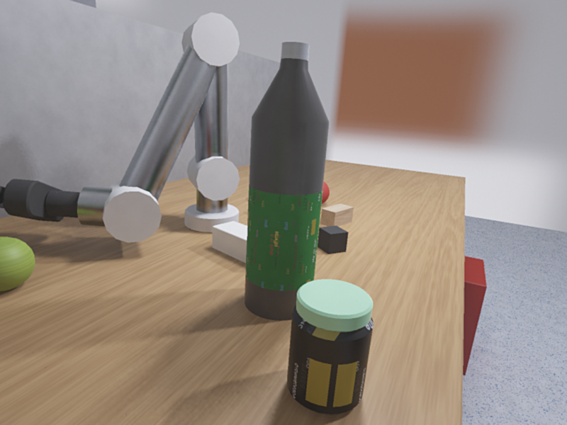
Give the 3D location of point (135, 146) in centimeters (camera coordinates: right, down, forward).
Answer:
(-39.7, -17.8, 98.5)

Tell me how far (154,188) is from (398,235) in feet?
1.620

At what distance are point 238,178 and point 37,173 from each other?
0.431 metres

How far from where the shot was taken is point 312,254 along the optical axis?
43.7 centimetres

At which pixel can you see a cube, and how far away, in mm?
(332, 239), 643 mm

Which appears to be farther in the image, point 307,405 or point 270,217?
point 270,217

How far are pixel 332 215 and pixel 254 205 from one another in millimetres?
399

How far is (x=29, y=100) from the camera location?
727mm

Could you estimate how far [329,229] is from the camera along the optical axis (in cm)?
66.3

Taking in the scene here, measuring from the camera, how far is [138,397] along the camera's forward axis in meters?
0.314

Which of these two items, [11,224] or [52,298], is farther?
[11,224]

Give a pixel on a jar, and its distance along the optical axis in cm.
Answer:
(329,346), 28.4 cm

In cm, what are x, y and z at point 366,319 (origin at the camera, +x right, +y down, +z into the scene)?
(6.6, 8.6, 29.2)

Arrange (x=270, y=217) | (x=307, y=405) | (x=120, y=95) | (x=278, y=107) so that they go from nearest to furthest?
(x=307, y=405), (x=278, y=107), (x=270, y=217), (x=120, y=95)

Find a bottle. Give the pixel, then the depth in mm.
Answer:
(285,188), 394 mm

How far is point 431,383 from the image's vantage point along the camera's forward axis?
35.3cm

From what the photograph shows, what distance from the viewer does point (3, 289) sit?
0.450 m

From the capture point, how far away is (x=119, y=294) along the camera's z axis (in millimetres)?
473

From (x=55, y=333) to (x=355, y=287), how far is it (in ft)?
1.041

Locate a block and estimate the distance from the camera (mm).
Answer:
[337,215], 790 mm

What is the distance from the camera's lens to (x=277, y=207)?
40.0cm
